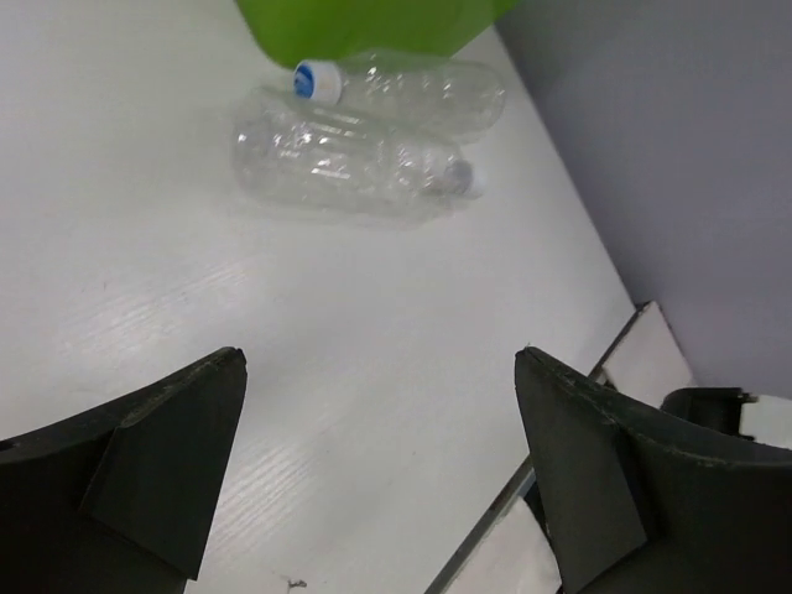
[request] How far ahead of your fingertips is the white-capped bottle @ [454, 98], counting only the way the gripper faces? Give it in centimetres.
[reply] 32.3cm from the fingertips.
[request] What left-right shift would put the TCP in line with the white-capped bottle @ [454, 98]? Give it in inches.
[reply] 2.2in right to line up with the white-capped bottle @ [454, 98].
